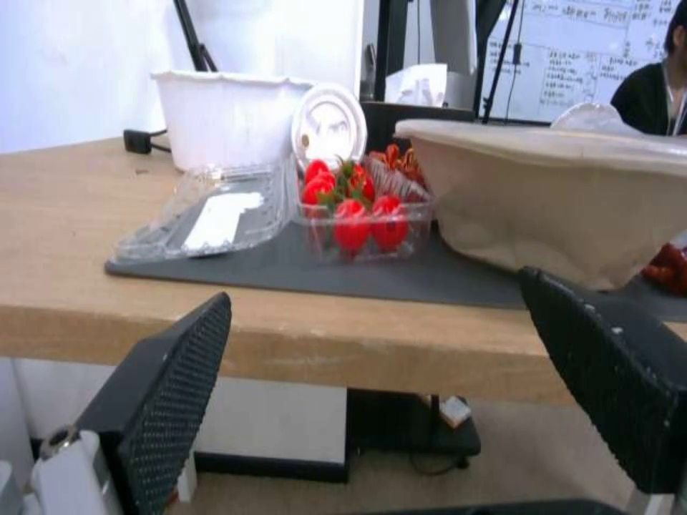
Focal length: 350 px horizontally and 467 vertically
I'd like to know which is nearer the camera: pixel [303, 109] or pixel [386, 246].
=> pixel [386, 246]
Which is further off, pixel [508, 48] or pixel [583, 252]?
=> pixel [508, 48]
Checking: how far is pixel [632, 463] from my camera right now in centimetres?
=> 7.8
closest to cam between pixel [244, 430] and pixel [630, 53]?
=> pixel [244, 430]
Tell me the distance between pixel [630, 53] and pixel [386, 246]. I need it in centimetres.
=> 299.6
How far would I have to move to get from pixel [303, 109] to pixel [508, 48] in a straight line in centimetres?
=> 239.6
